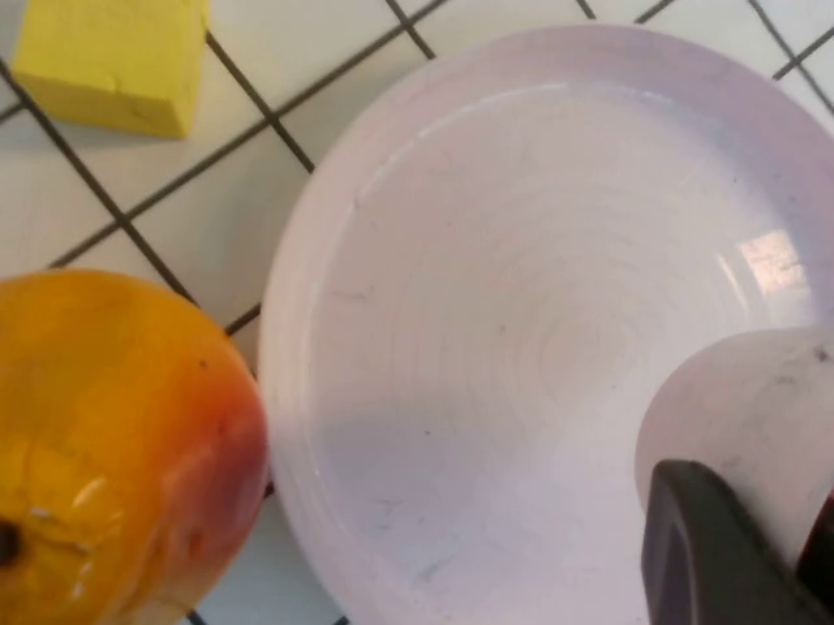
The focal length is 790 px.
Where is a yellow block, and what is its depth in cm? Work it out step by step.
Position in the image: (112, 59)
Edges: (18, 42), (199, 71)
Apparent size = sqrt((199 - 18)^2 + (71 - 42)^2) = 183 px
Physical size ≈ 4.6 cm
Depth = focal length * physical size / apparent size = 790 * 4.6 / 183 = 19.9 cm
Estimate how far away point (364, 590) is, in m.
0.21
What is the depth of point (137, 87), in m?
0.20
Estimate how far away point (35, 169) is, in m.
0.22
